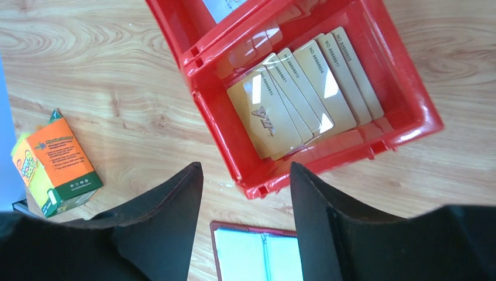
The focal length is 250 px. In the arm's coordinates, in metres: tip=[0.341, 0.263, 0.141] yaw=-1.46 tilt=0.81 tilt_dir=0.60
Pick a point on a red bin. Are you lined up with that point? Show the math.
Red bin: at (217, 50)
Going straight down, the gripper lands at: (291, 137)
Offset right in the image ≈ -0.036 m
Offset up in the image ≈ 0.075 m
Image right, in the arm's axes = (cos(yaw), sin(yaw)) = (cos(-1.46), sin(-1.46)) = (0.111, -0.994)
Image up, in the arm's axes = (-sin(yaw), cos(yaw)) = (0.994, 0.111)
Move = offset right × image right + offset up × image up = -0.036 × (0.111, -0.994) + 0.075 × (0.994, 0.111) = (0.071, 0.044) m
Goal = tip + move = (0.341, 0.263) + (0.071, 0.044) = (0.412, 0.307) m
Length of the move = √(0.071² + 0.044²) = 0.084 m
Lined up (within 0.02 m)? 0.084 ≥ 0.02, so no
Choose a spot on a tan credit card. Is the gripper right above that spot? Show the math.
Tan credit card: at (347, 49)
Going straight down, the gripper lands at: (291, 137)
Offset right in the image ≈ 0.047 m
Offset up in the image ≈ 0.080 m
Image right, in the arm's axes = (cos(yaw), sin(yaw)) = (cos(-1.46), sin(-1.46)) = (0.111, -0.994)
Image up, in the arm's axes = (-sin(yaw), cos(yaw)) = (0.994, 0.111)
Move = offset right × image right + offset up × image up = 0.047 × (0.111, -0.994) + 0.080 × (0.994, 0.111) = (0.085, -0.038) m
Goal = tip + move = (0.341, 0.263) + (0.085, -0.038) = (0.426, 0.225) m
Length of the move = √(0.085² + (-0.038)²) = 0.093 m
Lined up (within 0.02 m)? 0.093 ≥ 0.02, so no
